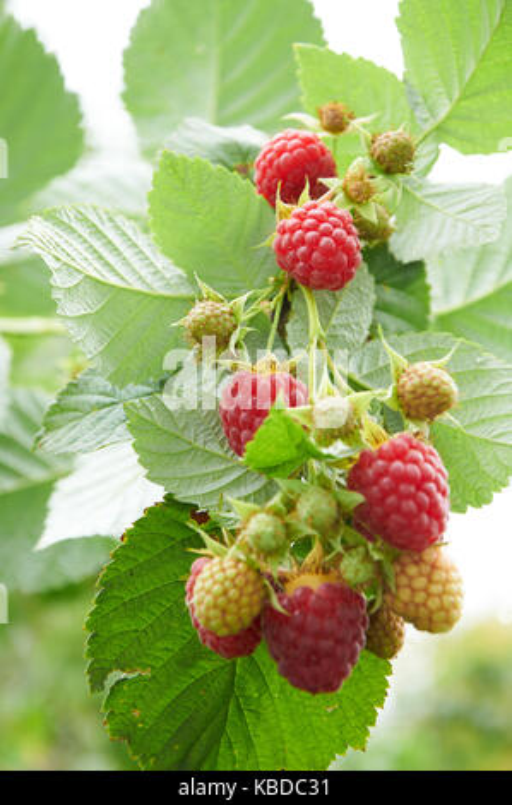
Determine the distance from the green leaf near (201, 682) to the unripe green raspberry near (427, 590).
2.7 inches
hey which is further back, the unripe green raspberry near (427, 590) or pixel (494, 38)
pixel (494, 38)
i need the depth for the ripe red raspberry near (403, 492)
8.5 inches
